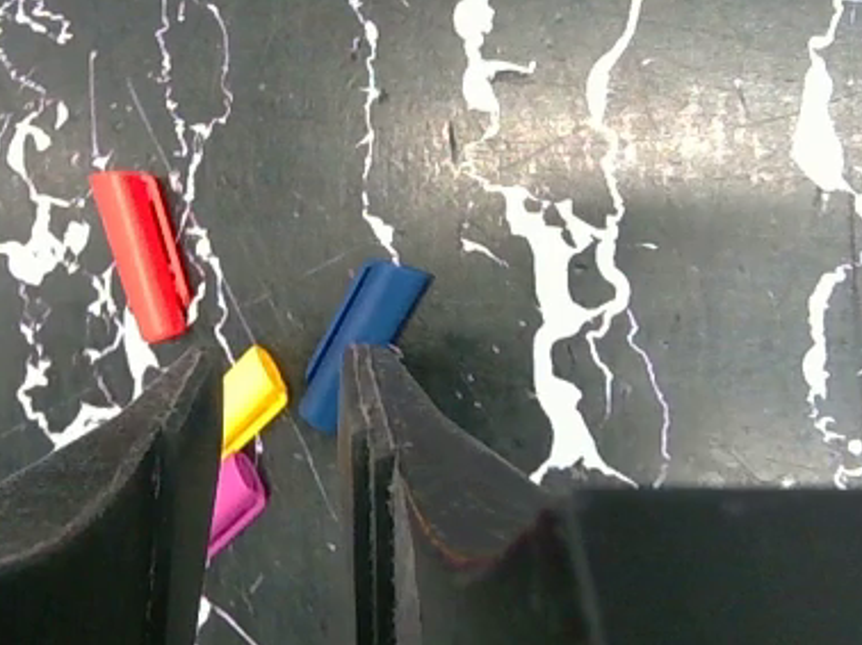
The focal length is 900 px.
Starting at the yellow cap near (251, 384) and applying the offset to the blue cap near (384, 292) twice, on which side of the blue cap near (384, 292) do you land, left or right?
right

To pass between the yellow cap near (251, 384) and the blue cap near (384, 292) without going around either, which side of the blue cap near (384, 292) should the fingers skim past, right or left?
left

